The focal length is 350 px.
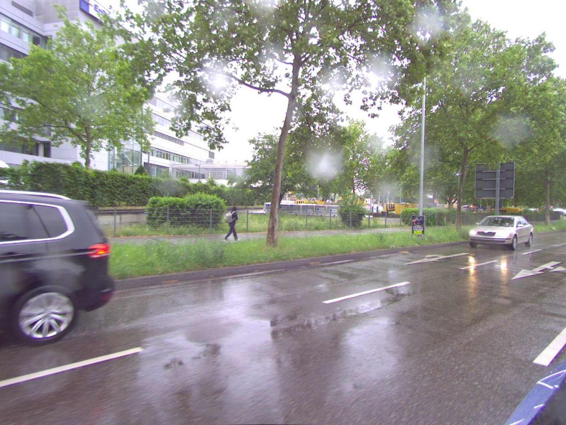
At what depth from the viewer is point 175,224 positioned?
18.6 meters

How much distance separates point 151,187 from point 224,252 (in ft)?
52.2

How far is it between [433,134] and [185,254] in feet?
66.1

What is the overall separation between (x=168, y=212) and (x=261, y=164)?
14938 mm

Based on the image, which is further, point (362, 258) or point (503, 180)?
point (503, 180)

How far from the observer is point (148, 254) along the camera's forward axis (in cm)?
828

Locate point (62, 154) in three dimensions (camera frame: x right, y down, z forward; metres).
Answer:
(-31.51, -7.95, 48.57)

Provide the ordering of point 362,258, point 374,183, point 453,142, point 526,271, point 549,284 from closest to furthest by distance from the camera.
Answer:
1. point 549,284
2. point 526,271
3. point 362,258
4. point 453,142
5. point 374,183

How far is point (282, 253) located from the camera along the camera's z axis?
9973 millimetres

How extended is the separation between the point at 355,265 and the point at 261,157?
23.8 m

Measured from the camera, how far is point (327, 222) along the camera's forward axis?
26057 mm

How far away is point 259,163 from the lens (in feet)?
102

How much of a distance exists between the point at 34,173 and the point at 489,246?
2026cm

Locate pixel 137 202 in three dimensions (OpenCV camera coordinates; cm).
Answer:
(-930, -64, 2201)

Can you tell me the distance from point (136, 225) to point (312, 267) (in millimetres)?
11339

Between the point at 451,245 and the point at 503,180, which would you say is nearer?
the point at 451,245

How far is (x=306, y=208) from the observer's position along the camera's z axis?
37284mm

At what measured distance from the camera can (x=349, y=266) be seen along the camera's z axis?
378 inches

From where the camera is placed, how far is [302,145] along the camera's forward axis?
13941 millimetres

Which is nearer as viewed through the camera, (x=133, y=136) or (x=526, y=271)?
(x=526, y=271)

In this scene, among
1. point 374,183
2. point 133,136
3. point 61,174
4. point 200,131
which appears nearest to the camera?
point 200,131

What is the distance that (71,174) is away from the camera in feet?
52.5

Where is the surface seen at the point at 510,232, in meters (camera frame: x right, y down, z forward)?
(9.62, 0.80, 15.33)
